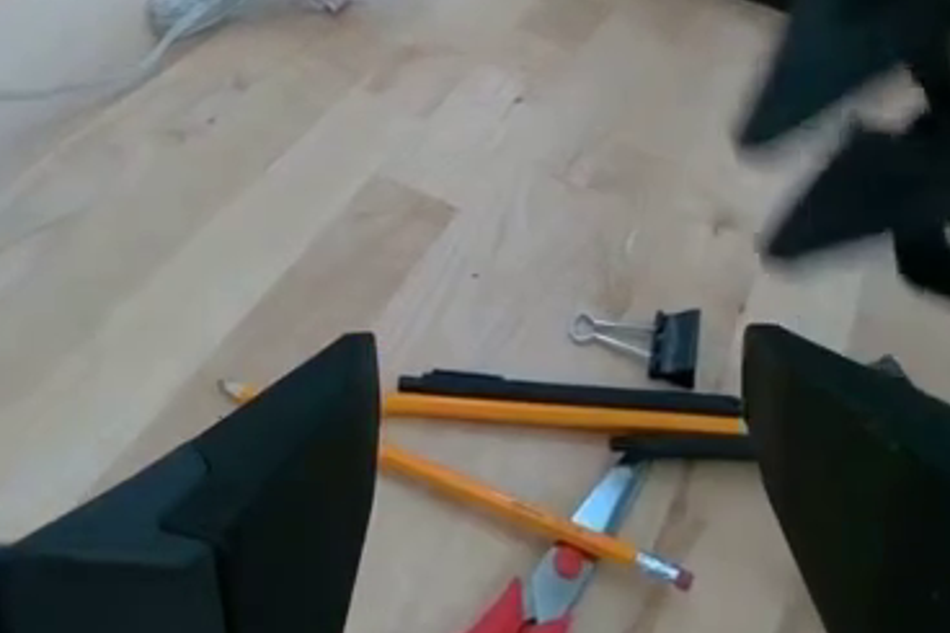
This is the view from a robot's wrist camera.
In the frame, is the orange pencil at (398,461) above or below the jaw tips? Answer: below
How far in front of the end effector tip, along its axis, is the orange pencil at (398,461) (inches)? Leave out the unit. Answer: 6.5
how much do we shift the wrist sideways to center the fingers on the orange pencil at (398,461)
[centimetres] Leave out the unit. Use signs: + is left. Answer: 4.0
